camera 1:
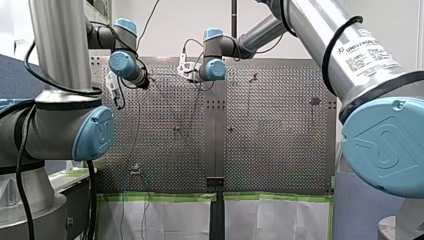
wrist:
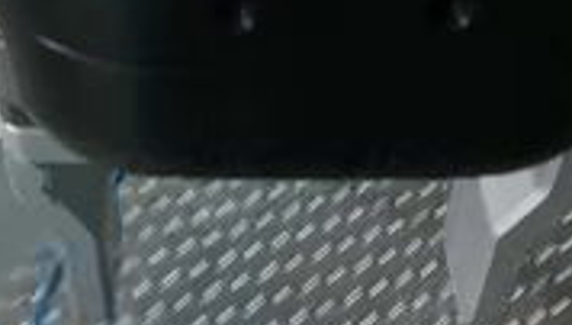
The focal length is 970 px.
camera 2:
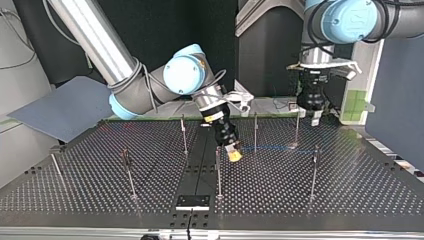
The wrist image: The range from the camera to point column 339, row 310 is 17.0 inches.
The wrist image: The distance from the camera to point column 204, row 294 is 16.8 inches.
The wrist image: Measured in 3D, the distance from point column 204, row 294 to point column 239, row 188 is 2.8 inches.
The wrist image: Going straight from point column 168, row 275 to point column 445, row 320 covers 4.9 inches.
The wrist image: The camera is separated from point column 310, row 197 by 18.9 inches.
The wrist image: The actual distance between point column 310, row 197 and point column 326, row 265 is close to 1.7 inches.
